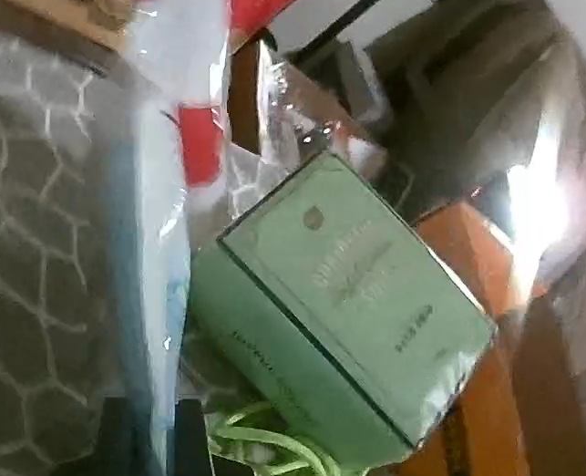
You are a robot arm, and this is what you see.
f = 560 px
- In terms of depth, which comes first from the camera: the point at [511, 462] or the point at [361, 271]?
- The point at [361, 271], I think.
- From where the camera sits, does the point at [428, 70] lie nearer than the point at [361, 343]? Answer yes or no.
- No
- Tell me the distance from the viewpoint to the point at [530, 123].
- The depth is 103.9cm.
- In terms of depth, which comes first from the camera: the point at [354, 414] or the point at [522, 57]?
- The point at [354, 414] is closer to the camera.
